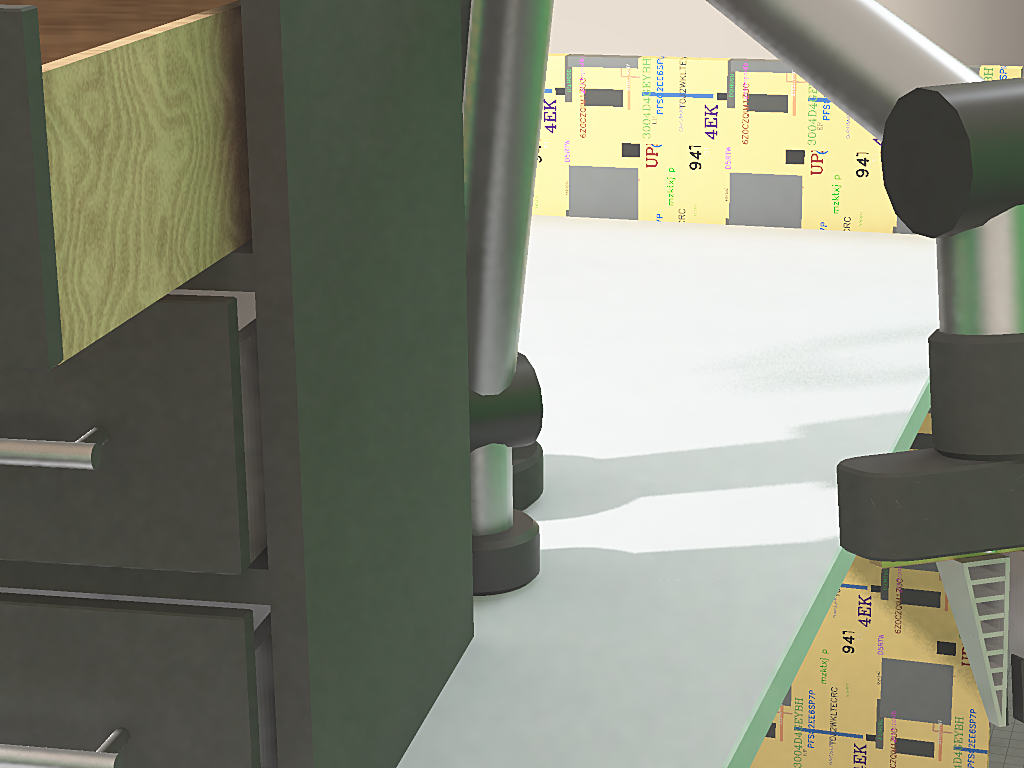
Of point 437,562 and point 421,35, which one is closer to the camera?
point 421,35

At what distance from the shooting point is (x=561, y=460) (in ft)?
5.26

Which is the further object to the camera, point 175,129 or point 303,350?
point 303,350

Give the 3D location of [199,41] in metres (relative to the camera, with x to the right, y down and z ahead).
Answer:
(-0.125, -0.136, 0.870)

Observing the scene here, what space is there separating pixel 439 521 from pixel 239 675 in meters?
0.25

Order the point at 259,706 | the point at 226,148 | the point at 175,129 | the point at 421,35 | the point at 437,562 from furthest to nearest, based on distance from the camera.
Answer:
the point at 437,562, the point at 421,35, the point at 259,706, the point at 226,148, the point at 175,129

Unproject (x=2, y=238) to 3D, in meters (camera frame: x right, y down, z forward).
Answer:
(-0.170, -0.048, 0.728)

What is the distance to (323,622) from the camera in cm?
98.0

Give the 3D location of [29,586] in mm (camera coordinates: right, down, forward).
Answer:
(-217, 91, 981)

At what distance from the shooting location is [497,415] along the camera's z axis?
1.32 meters

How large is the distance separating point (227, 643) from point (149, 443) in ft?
0.31

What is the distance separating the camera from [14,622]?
38.34 inches

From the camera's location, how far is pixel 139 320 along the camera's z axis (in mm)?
921

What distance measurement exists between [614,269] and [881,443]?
61.2 cm

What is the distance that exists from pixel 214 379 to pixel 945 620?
1658 mm

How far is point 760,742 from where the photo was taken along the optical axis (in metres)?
1.20

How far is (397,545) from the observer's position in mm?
1103

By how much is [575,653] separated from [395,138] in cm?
34.9

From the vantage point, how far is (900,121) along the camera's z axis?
34.55 inches

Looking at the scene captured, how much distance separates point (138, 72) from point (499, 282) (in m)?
0.50

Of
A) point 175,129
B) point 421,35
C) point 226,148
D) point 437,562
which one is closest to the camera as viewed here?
point 175,129

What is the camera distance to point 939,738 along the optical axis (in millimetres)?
2480
